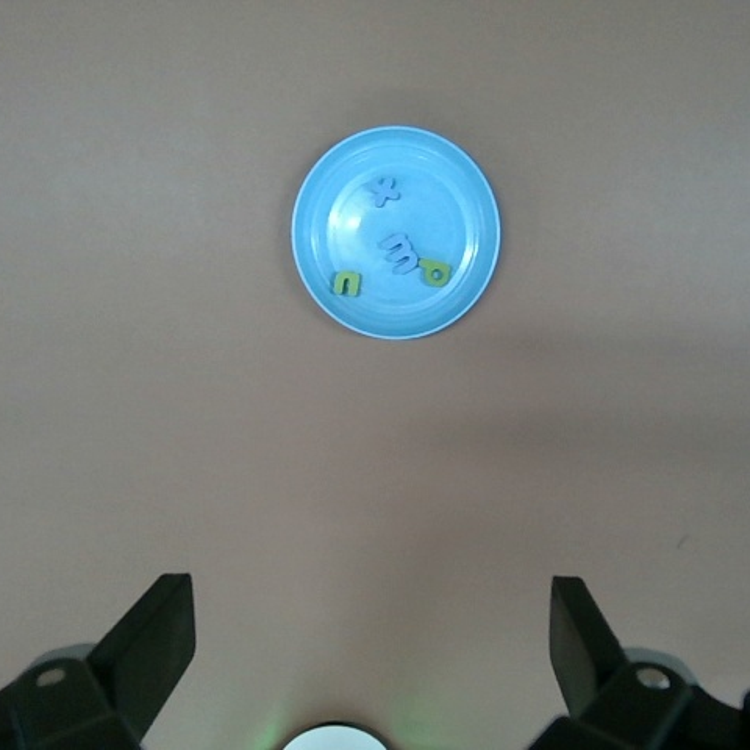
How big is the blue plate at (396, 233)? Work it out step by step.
Real span: about 19.8 cm
Opposite edges: (396, 127), (396, 338)
Span in pixels = 338 - 127 = 211 px
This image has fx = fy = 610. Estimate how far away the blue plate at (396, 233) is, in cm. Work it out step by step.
Depth = focal length * real span / span in pixels = 610 * 19.8 / 211 = 57.2 cm
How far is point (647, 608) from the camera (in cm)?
70.6
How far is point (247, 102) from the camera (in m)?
0.570
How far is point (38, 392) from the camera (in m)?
0.617
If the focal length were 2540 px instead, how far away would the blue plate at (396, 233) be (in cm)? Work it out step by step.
Depth = focal length * real span / span in pixels = 2540 * 19.8 / 211 = 238.4 cm
